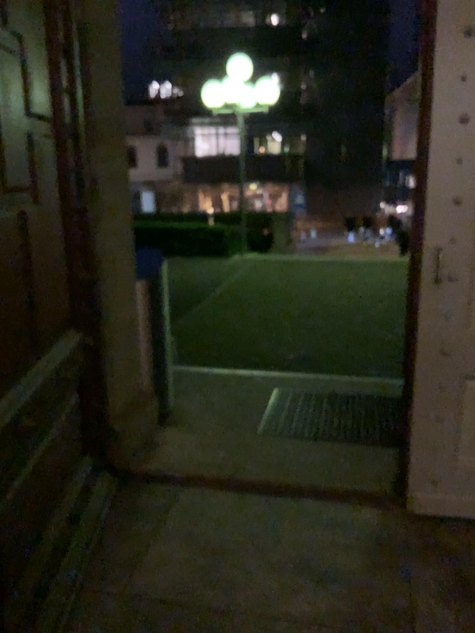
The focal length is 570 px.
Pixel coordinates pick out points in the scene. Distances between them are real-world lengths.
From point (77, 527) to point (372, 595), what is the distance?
1165 mm

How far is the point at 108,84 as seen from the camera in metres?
2.61

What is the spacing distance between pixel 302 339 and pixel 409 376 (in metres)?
2.12

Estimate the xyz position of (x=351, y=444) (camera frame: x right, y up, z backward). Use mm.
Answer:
(630, -703, -3137)

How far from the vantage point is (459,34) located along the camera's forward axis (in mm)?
2080

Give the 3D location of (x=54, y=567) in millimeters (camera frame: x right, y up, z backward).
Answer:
(-638, -872, -1995)

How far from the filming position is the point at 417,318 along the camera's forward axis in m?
2.40

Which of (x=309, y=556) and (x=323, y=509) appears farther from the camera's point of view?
(x=323, y=509)

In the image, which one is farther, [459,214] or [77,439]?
[77,439]

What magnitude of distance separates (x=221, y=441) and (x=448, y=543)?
1331mm

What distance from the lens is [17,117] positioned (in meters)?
1.70

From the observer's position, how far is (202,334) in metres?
4.89

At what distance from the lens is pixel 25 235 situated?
1.78 meters

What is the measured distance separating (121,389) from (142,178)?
1133 millimetres

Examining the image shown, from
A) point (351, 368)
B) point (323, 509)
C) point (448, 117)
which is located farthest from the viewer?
point (351, 368)

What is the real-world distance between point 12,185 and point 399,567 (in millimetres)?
1949

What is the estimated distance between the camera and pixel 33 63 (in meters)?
1.87

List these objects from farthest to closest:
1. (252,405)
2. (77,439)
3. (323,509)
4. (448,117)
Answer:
(252,405), (323,509), (77,439), (448,117)

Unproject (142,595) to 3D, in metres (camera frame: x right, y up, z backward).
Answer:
(-0.35, -1.02, -2.09)

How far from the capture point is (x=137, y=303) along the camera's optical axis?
3.17 meters

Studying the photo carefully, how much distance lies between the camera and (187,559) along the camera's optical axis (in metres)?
2.28

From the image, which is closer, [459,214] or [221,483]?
[459,214]

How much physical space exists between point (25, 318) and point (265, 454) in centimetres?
169
